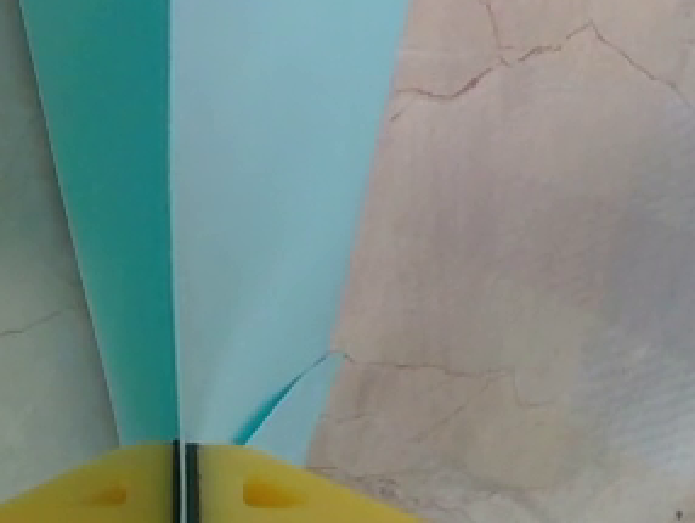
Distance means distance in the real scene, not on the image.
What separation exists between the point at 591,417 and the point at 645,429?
5.7cm

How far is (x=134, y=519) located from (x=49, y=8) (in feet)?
0.201

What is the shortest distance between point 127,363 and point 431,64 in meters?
0.077

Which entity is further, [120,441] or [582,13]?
[582,13]

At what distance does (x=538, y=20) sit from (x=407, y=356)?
7.4cm

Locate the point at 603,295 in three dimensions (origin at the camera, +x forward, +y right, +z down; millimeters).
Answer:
(282, 69, 8)

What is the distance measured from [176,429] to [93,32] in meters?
0.068

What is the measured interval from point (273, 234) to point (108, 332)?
34mm

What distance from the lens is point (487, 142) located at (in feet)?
0.657

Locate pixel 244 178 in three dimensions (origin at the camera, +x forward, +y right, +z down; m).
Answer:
(0.145, -0.016, -0.013)

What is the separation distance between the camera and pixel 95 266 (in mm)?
127

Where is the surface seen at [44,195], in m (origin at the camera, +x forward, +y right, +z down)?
(0.117, -0.038, -0.008)

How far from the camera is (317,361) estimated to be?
0.592ft

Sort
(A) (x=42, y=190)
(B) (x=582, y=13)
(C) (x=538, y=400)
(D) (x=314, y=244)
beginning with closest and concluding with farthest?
(A) (x=42, y=190) < (D) (x=314, y=244) < (B) (x=582, y=13) < (C) (x=538, y=400)

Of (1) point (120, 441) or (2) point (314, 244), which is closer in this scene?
(1) point (120, 441)

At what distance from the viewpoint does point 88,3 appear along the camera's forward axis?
11.0cm

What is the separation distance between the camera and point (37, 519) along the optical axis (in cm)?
7.4

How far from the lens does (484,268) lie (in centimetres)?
22.0

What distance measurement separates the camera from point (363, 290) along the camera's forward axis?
0.603 feet

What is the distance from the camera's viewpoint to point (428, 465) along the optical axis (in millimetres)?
235

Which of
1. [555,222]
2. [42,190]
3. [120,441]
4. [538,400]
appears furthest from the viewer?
[538,400]

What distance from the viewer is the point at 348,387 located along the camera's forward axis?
193 millimetres
